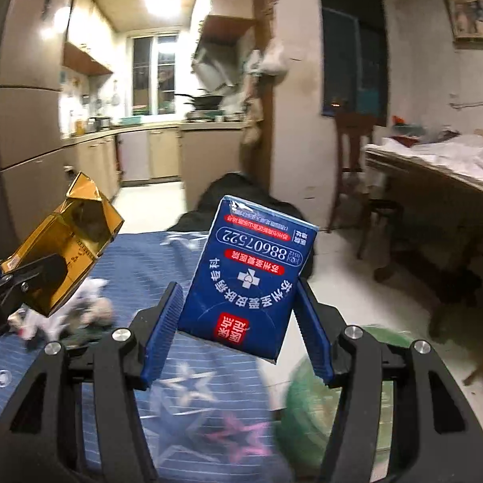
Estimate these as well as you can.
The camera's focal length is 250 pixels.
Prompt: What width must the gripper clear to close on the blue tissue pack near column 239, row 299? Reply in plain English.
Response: Measured across, the blue tissue pack near column 239, row 299 comes to 4.5 centimeters.

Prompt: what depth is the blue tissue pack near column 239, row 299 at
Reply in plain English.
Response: The camera is separated from the blue tissue pack near column 239, row 299 by 10.3 centimeters.

